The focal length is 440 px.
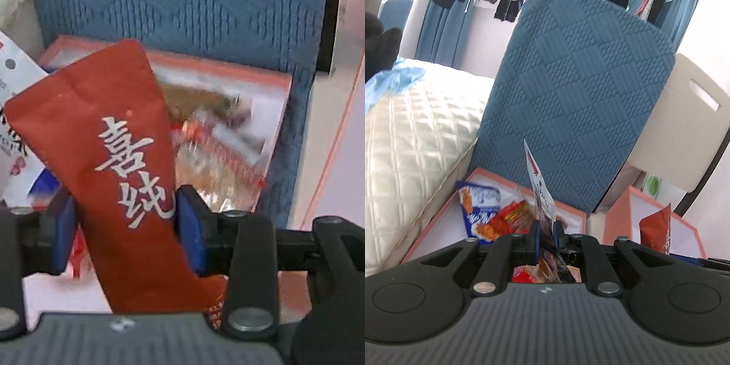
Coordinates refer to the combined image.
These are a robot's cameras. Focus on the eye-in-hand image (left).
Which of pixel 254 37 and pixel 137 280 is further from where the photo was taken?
pixel 254 37

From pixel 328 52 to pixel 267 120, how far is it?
11.3 centimetres

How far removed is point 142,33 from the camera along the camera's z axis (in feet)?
1.678

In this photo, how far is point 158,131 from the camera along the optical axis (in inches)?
5.14

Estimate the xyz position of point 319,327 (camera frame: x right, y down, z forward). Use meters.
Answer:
(0.021, 0.022, 0.061)

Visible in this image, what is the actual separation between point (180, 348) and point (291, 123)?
42.7 centimetres

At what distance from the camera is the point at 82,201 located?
0.413 ft

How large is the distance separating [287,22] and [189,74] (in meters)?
0.135

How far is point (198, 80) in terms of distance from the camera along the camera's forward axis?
50.5cm

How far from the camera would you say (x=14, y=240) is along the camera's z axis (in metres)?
0.083

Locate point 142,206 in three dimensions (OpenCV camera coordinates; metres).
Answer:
(-0.012, 0.007, 0.130)

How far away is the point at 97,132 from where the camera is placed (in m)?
0.125

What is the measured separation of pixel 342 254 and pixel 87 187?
75 mm

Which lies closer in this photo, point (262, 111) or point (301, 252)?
point (301, 252)

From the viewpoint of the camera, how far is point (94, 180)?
126mm

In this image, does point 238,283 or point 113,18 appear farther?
point 113,18

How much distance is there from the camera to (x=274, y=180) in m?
0.419
